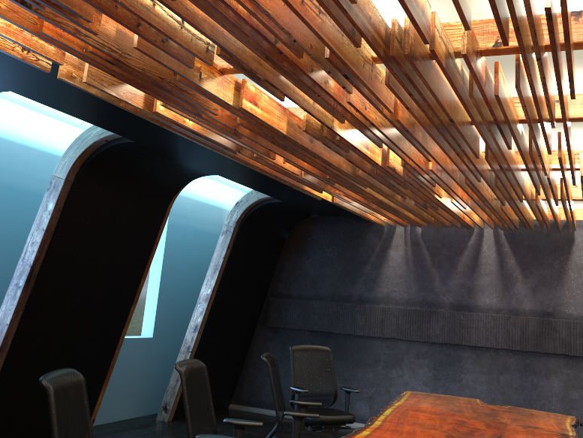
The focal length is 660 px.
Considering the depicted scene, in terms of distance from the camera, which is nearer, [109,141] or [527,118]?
[527,118]

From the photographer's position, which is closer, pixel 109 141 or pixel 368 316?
pixel 109 141

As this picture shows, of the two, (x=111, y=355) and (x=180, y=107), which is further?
(x=111, y=355)

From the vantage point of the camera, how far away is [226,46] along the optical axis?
3334mm

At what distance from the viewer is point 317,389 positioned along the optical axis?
24.8ft

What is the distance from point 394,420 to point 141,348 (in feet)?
16.2

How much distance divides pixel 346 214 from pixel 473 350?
2.66 meters

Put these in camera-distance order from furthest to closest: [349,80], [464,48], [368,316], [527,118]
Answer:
[368,316] → [527,118] → [349,80] → [464,48]

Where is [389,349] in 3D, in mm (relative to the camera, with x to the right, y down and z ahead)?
(1442, 1890, 9858)

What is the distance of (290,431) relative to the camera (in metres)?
6.06

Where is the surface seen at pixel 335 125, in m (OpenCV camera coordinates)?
(0.32, -0.69, 4.76)

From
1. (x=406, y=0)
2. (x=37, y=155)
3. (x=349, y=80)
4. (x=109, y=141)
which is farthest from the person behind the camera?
(x=37, y=155)

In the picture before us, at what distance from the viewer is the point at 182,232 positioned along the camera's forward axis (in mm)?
10286

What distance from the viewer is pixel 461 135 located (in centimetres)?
459

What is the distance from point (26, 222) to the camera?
7.52 meters

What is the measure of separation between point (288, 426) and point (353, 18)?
7792mm

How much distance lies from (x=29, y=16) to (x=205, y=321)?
656 cm

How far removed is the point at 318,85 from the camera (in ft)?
12.4

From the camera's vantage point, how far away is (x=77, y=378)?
12.6 ft

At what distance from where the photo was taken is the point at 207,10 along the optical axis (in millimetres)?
2901

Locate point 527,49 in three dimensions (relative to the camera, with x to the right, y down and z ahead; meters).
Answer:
(1.17, -0.84, 3.15)

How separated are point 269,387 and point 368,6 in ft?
27.4

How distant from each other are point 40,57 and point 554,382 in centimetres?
768
